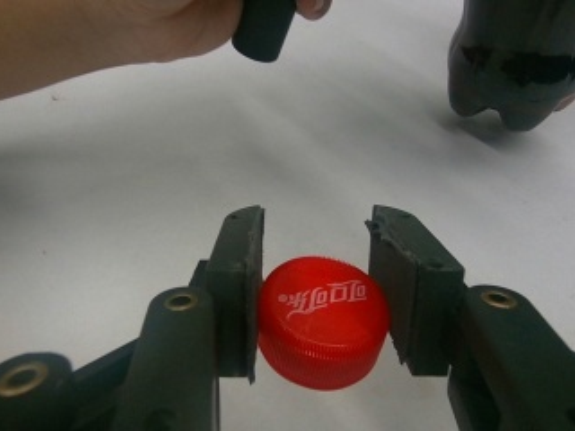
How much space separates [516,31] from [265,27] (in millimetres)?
105

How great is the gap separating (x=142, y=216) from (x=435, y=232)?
0.15 metres

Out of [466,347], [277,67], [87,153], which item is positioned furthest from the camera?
[277,67]

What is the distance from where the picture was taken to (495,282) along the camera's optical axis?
0.17 m

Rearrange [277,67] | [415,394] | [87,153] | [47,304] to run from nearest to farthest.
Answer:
[415,394] → [47,304] → [87,153] → [277,67]

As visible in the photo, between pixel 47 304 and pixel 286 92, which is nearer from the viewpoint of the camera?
pixel 47 304

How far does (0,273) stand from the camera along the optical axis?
0.629 ft

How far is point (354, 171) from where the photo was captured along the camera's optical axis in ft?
0.69

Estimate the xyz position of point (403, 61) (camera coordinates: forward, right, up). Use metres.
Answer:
(0.262, 0.078, 0.103)

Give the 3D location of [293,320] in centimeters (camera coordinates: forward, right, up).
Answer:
(8.2, 0.1, -2.2)

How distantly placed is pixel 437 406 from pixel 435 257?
0.09m

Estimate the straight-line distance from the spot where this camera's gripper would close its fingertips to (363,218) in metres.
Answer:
0.09

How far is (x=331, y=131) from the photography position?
229 mm

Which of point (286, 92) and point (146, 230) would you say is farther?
point (286, 92)

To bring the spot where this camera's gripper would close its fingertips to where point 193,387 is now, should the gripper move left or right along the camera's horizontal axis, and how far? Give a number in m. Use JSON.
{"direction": "left", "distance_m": 0.020}

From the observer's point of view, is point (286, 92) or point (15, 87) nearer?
point (15, 87)

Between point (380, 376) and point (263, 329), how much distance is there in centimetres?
8.6

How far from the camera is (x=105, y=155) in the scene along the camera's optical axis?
235 mm

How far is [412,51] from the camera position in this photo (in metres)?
0.27

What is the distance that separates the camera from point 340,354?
7.7 cm

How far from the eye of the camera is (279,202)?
7.99 inches

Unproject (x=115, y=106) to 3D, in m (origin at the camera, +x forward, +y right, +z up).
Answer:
(0.262, -0.116, 0.074)

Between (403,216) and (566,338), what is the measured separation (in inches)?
4.25

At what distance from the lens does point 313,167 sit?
0.704 feet

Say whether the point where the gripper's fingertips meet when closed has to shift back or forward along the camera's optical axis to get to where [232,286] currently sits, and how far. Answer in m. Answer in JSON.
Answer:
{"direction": "back", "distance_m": 0.039}

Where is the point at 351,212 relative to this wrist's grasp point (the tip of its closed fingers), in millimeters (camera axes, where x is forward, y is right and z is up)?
(83, 24, 8)

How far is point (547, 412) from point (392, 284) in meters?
0.04
